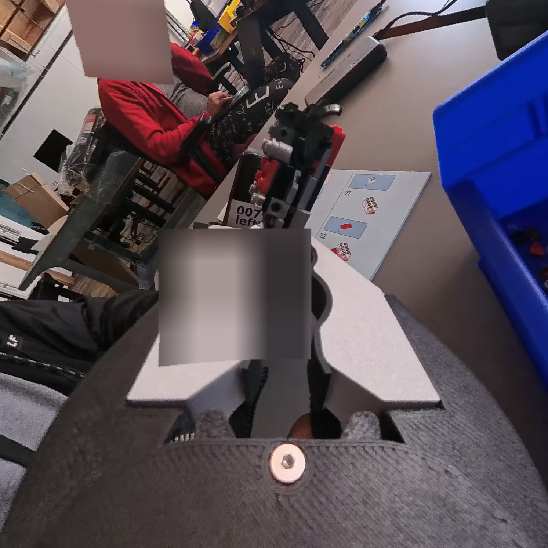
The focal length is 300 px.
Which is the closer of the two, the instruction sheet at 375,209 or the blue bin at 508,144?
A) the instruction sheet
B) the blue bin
B
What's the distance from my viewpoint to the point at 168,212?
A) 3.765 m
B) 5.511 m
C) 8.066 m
A
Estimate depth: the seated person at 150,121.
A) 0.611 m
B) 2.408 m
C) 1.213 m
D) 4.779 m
C
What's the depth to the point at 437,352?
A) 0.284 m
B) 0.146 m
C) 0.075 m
C
